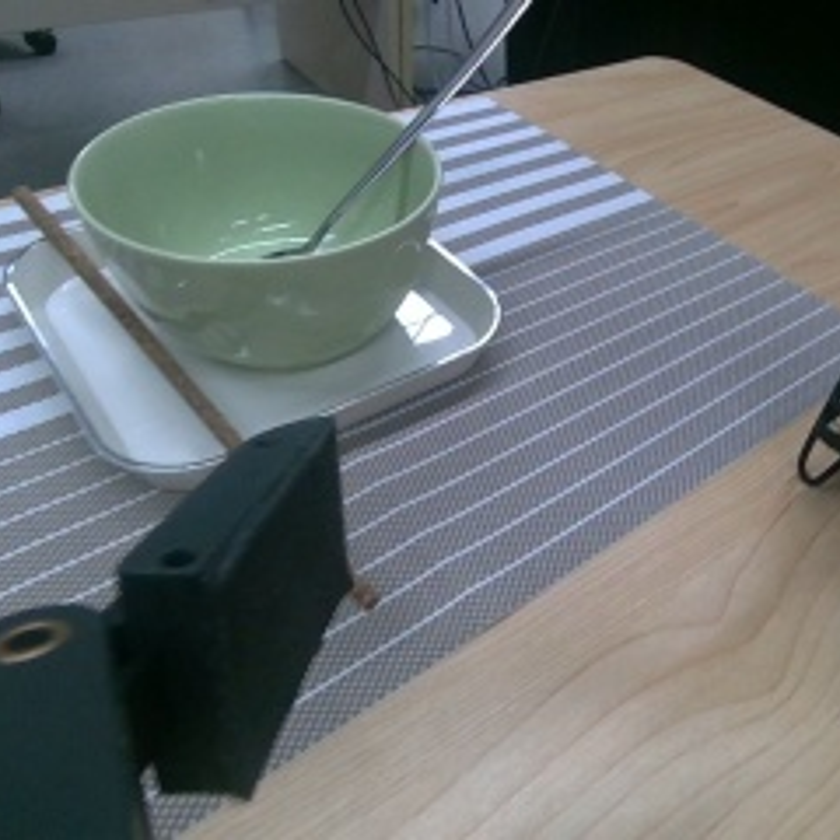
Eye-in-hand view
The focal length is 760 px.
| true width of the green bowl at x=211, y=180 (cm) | 10 |
